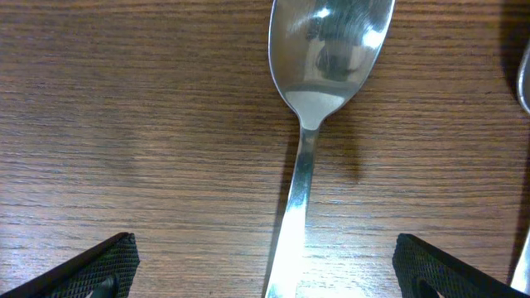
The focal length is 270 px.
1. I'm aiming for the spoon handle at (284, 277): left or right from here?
right
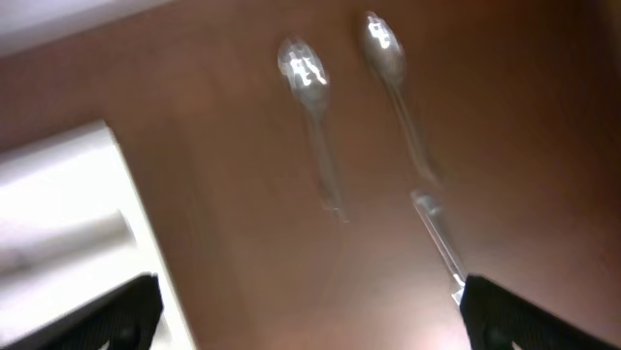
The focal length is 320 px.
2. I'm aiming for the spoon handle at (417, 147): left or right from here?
right
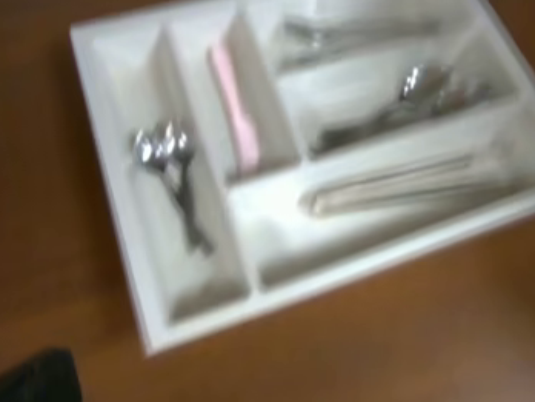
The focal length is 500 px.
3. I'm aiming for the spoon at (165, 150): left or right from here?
left
